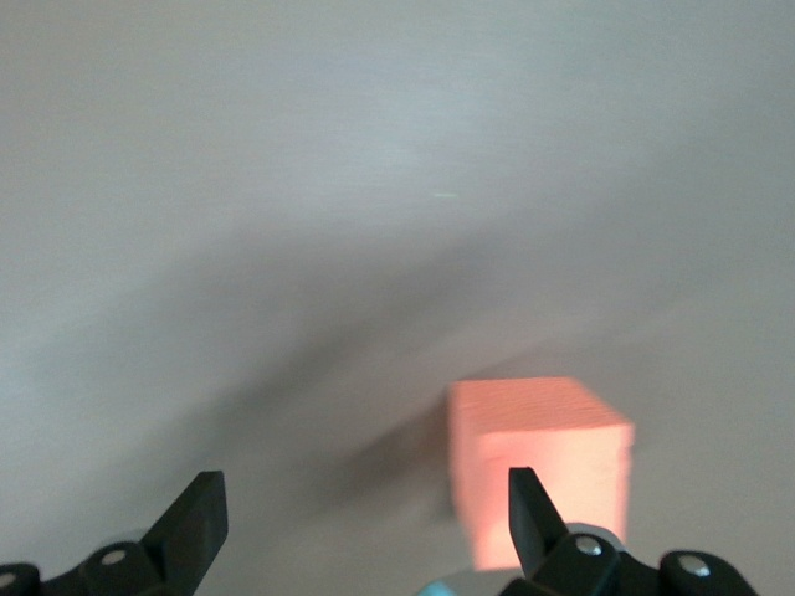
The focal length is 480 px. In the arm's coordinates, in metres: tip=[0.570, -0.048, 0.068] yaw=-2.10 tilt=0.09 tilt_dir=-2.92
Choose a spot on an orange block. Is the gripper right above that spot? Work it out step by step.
Orange block: pixel (544, 425)
Going straight down, the gripper lands at: (368, 395)
Offset right in the picture ≈ 0.069 m
Offset up in the picture ≈ 0.005 m (measured parallel to the ground, though from here the point appears below the landing spot)
Picture right, in the arm's axes = (cos(yaw), sin(yaw)) = (cos(-2.10), sin(-2.10)) = (-0.505, -0.863)
Picture up, in the arm's axes = (-sin(yaw), cos(yaw)) = (0.863, -0.505)
Move = offset right × picture right + offset up × picture up = 0.069 × (-0.505, -0.863) + 0.005 × (0.863, -0.505) = (-0.031, -0.062) m
Goal = tip + move = (0.570, -0.048) + (-0.031, -0.062) = (0.539, -0.110) m
Length of the move = √((-0.031)² + (-0.062)²) = 0.069 m
Lined up (within 0.02 m)? 0.069 ≥ 0.02, so no
